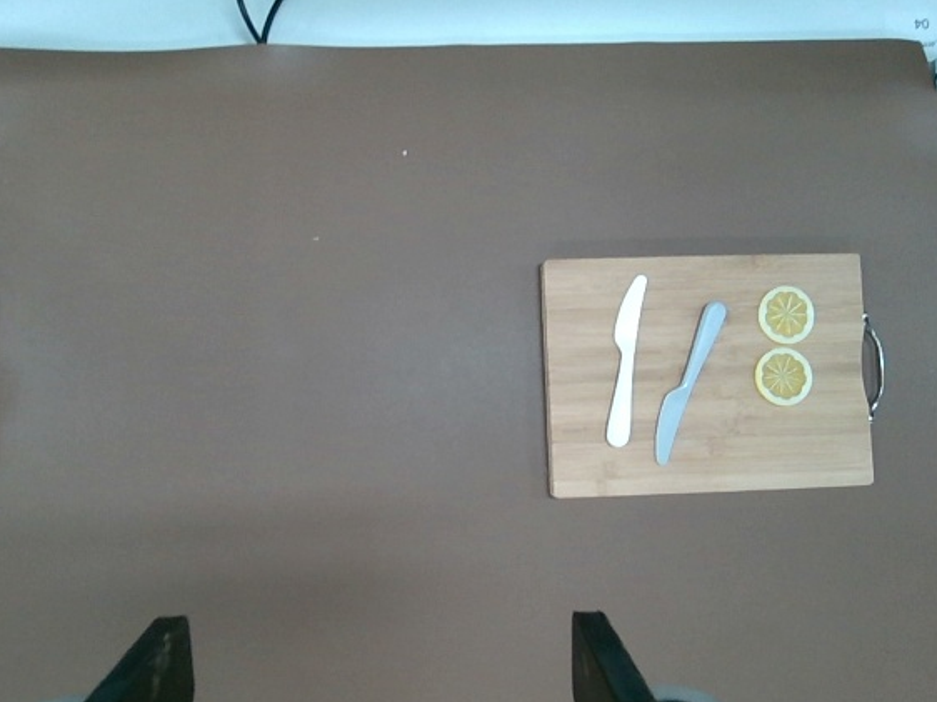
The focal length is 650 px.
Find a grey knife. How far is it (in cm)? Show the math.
Pixel: (674, 404)
Opposite edges: (655, 455), (717, 302)
Apparent size = √((717 − 655)² + (455 − 302)²) = 165 px
Physical size ≈ 16.6 cm
Depth = focal length × physical size ÷ apparent size = 650 × 16.6 ÷ 165 = 65.4 cm
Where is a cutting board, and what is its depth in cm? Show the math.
Pixel: (737, 441)
Opposite edges: (545, 379), (861, 367)
Apparent size = √((861 − 545)² + (379 − 367)²) = 316 px
Physical size ≈ 32.4 cm
Depth = focal length × physical size ÷ apparent size = 650 × 32.4 ÷ 316 = 66.6 cm
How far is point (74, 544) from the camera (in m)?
0.63
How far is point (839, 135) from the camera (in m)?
0.67
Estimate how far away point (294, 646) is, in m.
0.63
